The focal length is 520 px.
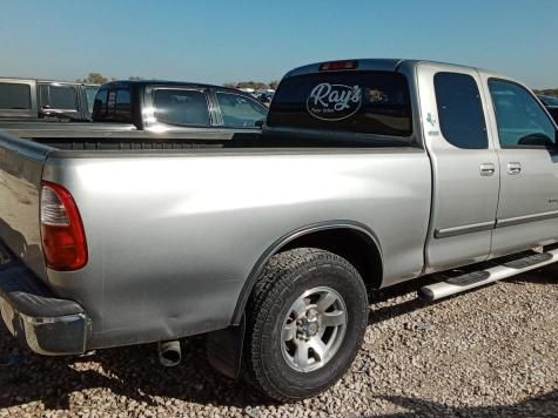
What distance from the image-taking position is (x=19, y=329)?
2.24 meters

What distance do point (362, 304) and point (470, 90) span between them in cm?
188

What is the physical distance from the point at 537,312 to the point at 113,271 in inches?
141

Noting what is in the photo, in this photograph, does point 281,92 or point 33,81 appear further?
point 33,81

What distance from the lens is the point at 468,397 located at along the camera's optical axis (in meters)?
3.02

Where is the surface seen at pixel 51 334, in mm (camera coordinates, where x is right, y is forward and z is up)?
(-924, 2152, -509)

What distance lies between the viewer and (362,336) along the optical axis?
3121mm

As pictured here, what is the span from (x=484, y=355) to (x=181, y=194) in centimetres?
247

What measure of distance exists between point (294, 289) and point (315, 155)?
0.72 meters

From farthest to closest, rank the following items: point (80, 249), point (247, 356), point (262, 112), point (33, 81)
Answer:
point (33, 81), point (262, 112), point (247, 356), point (80, 249)

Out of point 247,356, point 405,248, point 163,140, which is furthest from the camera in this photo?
point 163,140

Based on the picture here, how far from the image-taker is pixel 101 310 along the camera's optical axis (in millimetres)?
2240

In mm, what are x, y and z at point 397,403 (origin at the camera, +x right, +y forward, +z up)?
(680, 2950, -1114)

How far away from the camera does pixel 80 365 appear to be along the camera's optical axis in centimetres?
326

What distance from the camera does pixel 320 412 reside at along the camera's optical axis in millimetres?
2868

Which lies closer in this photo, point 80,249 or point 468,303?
point 80,249

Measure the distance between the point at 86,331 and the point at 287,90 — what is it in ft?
9.47

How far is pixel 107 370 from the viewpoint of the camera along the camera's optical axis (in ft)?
10.6

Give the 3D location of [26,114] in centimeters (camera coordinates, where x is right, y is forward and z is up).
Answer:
(-467, 989, 175)

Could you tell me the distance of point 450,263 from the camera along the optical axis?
3.63m

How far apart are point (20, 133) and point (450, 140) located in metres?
2.87

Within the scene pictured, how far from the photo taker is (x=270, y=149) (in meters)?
2.67

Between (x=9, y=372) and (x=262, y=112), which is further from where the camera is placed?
(x=262, y=112)
